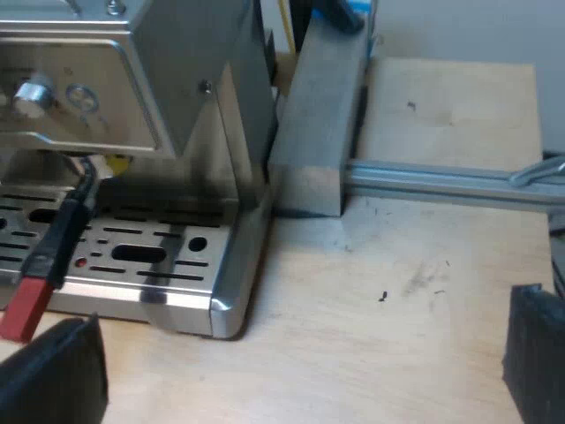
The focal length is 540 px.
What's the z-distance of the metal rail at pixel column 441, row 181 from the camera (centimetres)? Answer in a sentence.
In this image, the depth of the metal rail at pixel column 441, row 181 is roughly 60.1 cm.
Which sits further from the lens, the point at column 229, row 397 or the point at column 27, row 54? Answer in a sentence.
Between the point at column 27, row 54 and the point at column 229, row 397, the object deeper in the scene is the point at column 229, row 397.
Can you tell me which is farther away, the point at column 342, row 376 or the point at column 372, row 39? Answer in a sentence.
Between the point at column 342, row 376 and the point at column 372, row 39, the more distant from the lens is the point at column 372, row 39.
